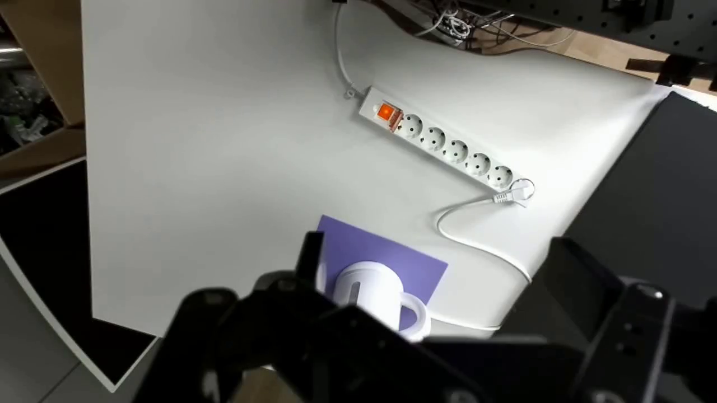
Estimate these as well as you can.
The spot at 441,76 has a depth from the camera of 0.653m.
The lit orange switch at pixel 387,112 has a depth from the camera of 0.660m.
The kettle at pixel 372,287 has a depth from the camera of 0.737m.
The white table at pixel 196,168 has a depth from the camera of 0.777m.
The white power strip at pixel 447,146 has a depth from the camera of 0.678m.
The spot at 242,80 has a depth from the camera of 0.696m.
